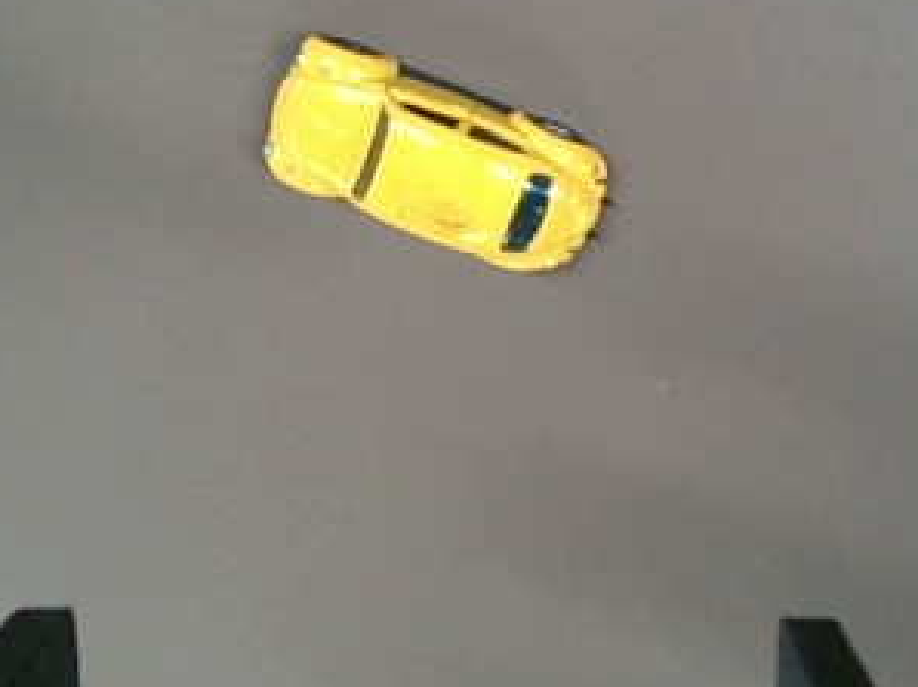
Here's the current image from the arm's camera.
* **the yellow beetle car at pixel column 491, row 180 physical width (inches):** 2.0
* **the yellow beetle car at pixel column 491, row 180 len (inches):** 4.2
